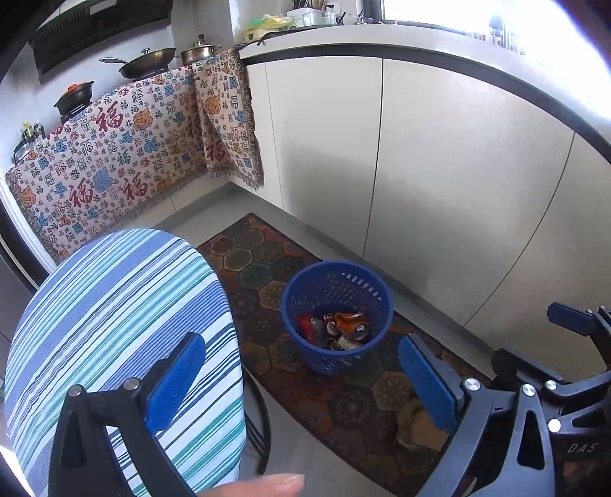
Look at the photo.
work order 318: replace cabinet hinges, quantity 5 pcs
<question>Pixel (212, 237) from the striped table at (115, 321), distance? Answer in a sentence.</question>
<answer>distance from pixel (212, 237) to the striped table at (115, 321) is roughly 82.6 centimetres</answer>
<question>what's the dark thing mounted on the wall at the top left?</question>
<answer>a range hood</answer>
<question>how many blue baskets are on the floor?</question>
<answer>there's one blue basket on the floor.</answer>
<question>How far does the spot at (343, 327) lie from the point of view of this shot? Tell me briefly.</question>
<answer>The camera depth at the spot at (343, 327) is 61.2 centimetres.</answer>
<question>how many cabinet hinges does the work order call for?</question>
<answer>it calls for 5 pcs.</answer>
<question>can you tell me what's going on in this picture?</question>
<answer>it's a wide-angle view of a kitchen with white cabinets, pans up on the counter, a striped cloth on a table and a blue basket on a patterned mat, with black and blue gripper jaws in front.</answer>
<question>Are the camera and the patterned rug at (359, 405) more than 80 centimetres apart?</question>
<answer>Nope.</answer>
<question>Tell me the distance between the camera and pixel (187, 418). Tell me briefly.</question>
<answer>The distance between the lens and pixel (187, 418) is 17.4 centimetres.</answer>
